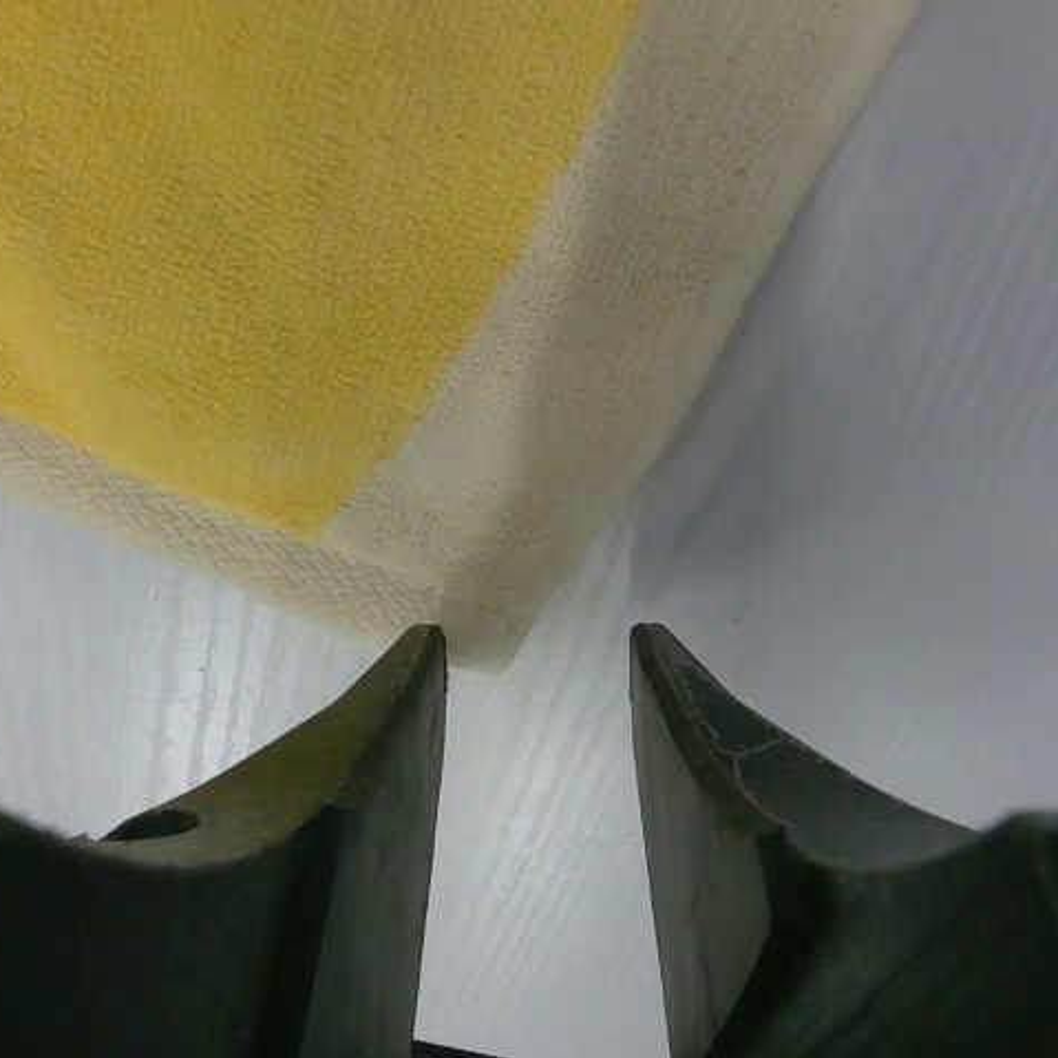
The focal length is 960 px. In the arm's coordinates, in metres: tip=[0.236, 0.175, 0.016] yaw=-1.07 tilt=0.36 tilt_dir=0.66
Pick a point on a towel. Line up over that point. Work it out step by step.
Towel: pixel (272, 274)
Going straight down, the gripper lands at: (539, 601)
Error right in the image ~ -0.036 m
Error up in the image ~ 0.056 m
Image right, in the arm's axes = (cos(yaw), sin(yaw)) = (cos(-1.07), sin(-1.07)) = (0.480, -0.877)
Image up, in the arm's axes = (-sin(yaw), cos(yaw)) = (0.877, 0.480)
Move = error right * image right + error up * image up = -0.036 * (0.480, -0.877) + 0.056 * (0.877, 0.480) = (0.032, 0.058) m
Goal = tip + move = (0.236, 0.175) + (0.032, 0.058) = (0.268, 0.233) m
Distance to move = sqrt(0.032**2 + 0.058**2) = 0.066 m
Already lined up (within 0.02 m)? 0.066 >= 0.02, so no
